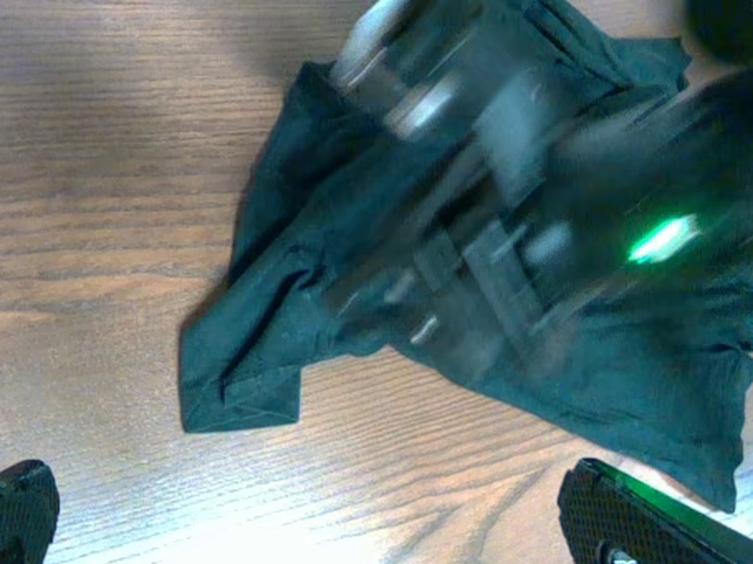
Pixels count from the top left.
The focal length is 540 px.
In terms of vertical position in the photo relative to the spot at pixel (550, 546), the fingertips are further up.
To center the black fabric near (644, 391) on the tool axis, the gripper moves 26.4 cm to the right and 18.0 cm down.
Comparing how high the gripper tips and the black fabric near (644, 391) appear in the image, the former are lower.
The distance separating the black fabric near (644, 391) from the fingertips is 42.4 cm.
